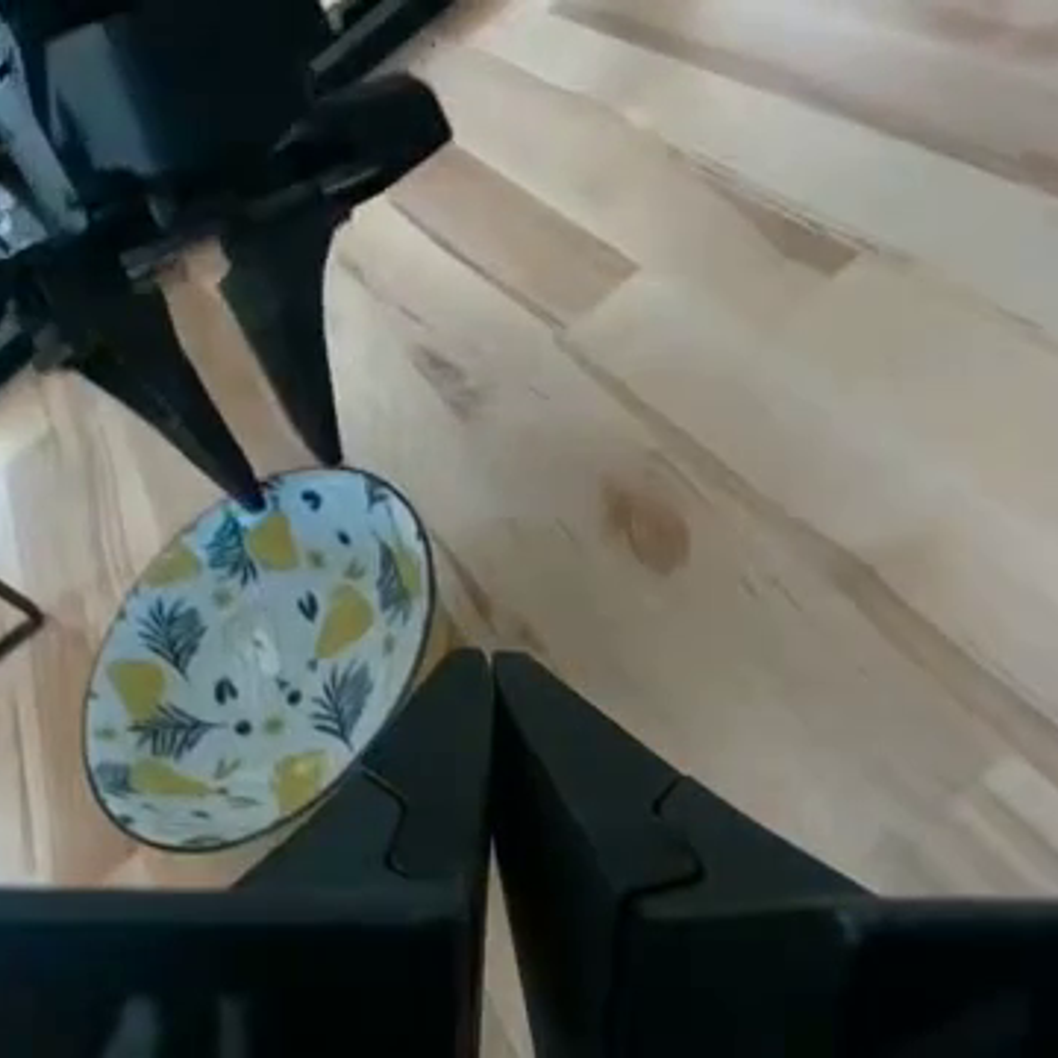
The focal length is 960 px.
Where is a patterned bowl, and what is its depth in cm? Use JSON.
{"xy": [268, 636], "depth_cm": 30.3}
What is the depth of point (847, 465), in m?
0.27
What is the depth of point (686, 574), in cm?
27.2
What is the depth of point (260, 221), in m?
0.28
